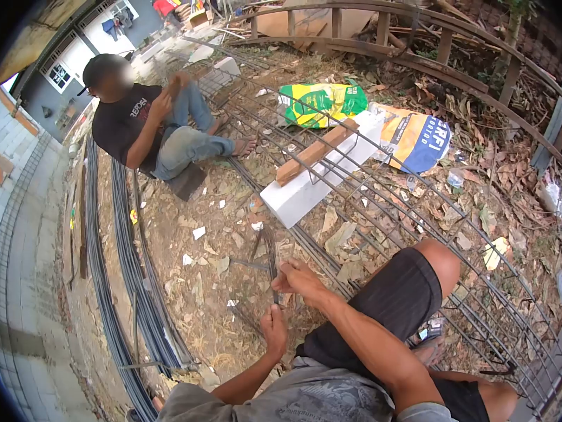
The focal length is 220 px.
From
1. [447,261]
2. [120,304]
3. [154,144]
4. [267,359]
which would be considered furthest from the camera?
[120,304]

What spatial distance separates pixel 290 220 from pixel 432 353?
0.729 metres

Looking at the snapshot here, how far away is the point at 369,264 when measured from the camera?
0.731 m

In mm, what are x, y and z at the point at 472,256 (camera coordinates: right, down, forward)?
(742, 166, 579)

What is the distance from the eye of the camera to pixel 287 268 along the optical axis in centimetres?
46.9

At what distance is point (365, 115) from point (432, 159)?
1.187 ft

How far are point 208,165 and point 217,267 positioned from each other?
582mm

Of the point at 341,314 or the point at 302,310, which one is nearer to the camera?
the point at 341,314

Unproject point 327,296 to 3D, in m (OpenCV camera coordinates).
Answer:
(0.091, 0.167, 0.393)

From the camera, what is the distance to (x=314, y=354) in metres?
0.412

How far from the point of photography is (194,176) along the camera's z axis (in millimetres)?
1072

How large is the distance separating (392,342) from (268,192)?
593mm

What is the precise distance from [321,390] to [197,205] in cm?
102.0

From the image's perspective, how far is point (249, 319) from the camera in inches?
30.14

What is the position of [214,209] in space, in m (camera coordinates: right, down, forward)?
(-0.337, -0.011, 1.064)

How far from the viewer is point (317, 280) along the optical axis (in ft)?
1.411

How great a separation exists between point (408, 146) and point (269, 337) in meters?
0.935

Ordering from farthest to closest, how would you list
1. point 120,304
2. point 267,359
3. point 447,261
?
point 120,304
point 267,359
point 447,261

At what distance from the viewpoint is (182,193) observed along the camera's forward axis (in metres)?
1.078

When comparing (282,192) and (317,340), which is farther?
(282,192)

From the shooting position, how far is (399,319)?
0.319 meters

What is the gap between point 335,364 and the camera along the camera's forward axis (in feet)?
1.242
